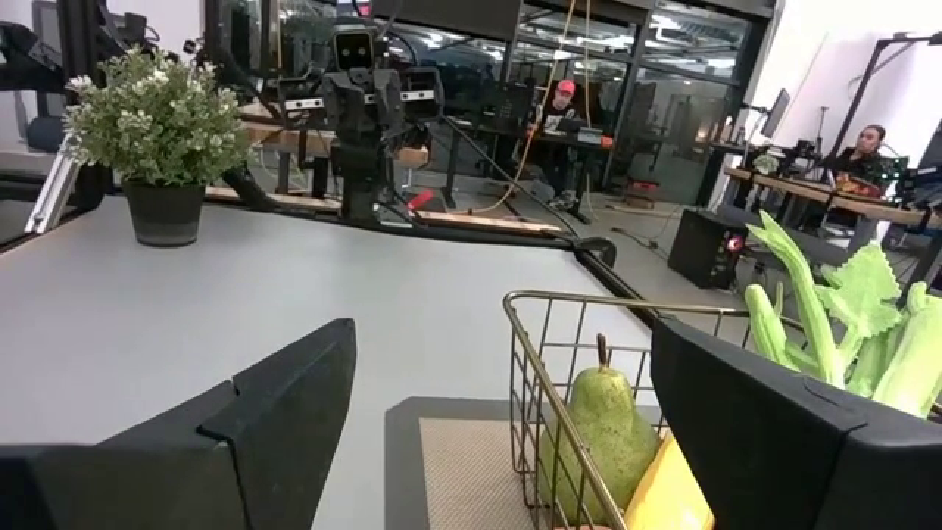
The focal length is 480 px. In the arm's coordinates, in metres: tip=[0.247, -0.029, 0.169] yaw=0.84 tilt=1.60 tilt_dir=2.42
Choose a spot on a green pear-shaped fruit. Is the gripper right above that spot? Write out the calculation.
Green pear-shaped fruit: at (604, 427)
Spot straight below the gripper: below the picture
Error right in the picture: about 0.086 m
Error up in the picture: about 0.131 m
Picture right, in the arm's axes = (cos(yaw), sin(yaw)) = (cos(0.84), sin(0.84)) = (0.667, 0.745)
Picture up, in the arm's axes = (-sin(yaw), cos(yaw)) = (-0.745, 0.667)
Move = error right * picture right + error up * picture up = 0.086 * (0.667, 0.745) + 0.131 * (-0.745, 0.667) = (-0.040, 0.151) m
Target = tip + move = (0.247, -0.029) + (-0.040, 0.151) = (0.207, 0.122) m
Length of the move = sqrt((-0.040)^2 + 0.151^2) = 0.156 m
Lined up (within 0.02 m)? 0.156 >= 0.02, so no
